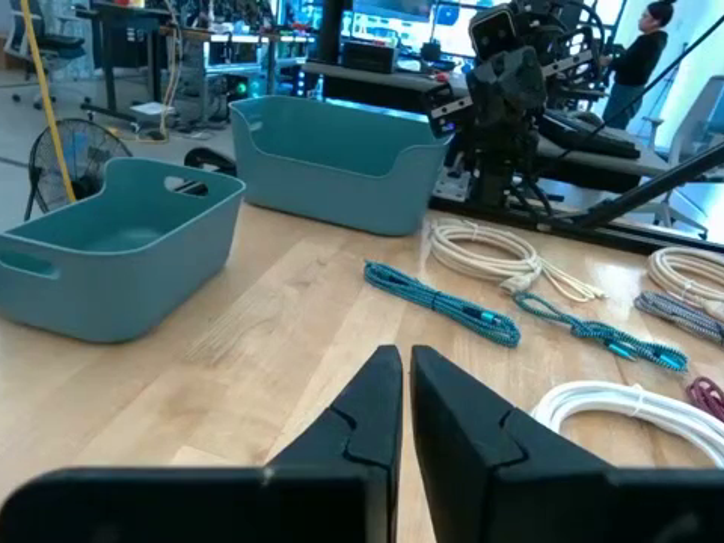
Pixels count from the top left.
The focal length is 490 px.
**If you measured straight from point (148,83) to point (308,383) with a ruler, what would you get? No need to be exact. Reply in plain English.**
A string stretched from point (148,83) to point (308,383) would measure 167 inches.

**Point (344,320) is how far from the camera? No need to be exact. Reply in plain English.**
The camera sees point (344,320) at a depth of 16 inches.

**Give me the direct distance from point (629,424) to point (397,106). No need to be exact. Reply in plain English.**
The vector from point (629,424) to point (397,106) has a length of 36 inches.

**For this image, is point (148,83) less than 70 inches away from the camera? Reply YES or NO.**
NO

